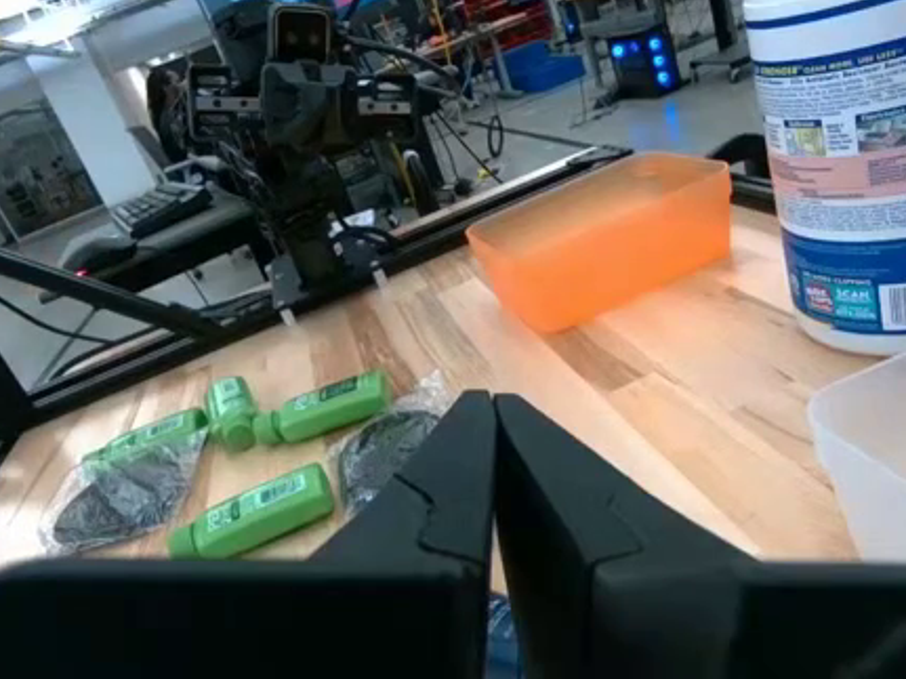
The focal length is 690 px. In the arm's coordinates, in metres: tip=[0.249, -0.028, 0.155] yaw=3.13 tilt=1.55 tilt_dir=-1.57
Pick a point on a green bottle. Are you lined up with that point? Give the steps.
Green bottle: pixel (289, 501)
Spot straight below the gripper: below the picture
Error right in the picture ≈ -0.150 m
Error up in the picture ≈ 0.224 m
Picture right, in the arm's axes = (cos(yaw), sin(yaw)) = (cos(3.13), sin(3.13)) = (-1.000, 0.012)
Picture up, in the arm's axes = (-sin(yaw), cos(yaw)) = (-0.012, -1.000)
Move = error right · picture right + error up · picture up = -0.150 · (-1.000, 0.012) + 0.224 · (-0.012, -1.000) = (0.147, -0.226) m
Goal = tip + move = (0.249, -0.028) + (0.147, -0.226) = (0.396, -0.254) m
Distance to move = √(0.147² + (-0.226)²) = 0.270 m
Lined up (within 0.02 m)? 0.270 ≥ 0.02, so no
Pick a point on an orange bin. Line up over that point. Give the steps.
Orange bin: pixel (621, 230)
Spot straight below the gripper: below the picture
Error right in the picture ≈ 0.090 m
Error up in the picture ≈ 0.362 m
Picture right, in the arm's axes = (cos(yaw), sin(yaw)) = (cos(3.13), sin(3.13)) = (-1.000, 0.012)
Picture up, in the arm's axes = (-sin(yaw), cos(yaw)) = (-0.012, -1.000)
Move = error right · picture right + error up · picture up = 0.090 · (-1.000, 0.012) + 0.362 · (-0.012, -1.000) = (-0.094, -0.361) m
Goal = tip + move = (0.249, -0.028) + (-0.094, -0.361) = (0.155, -0.389) m
Distance to move = √((-0.094)² + (-0.361)²) = 0.373 m
Lined up already (within 0.02 m)? 0.373 ≥ 0.02, so no
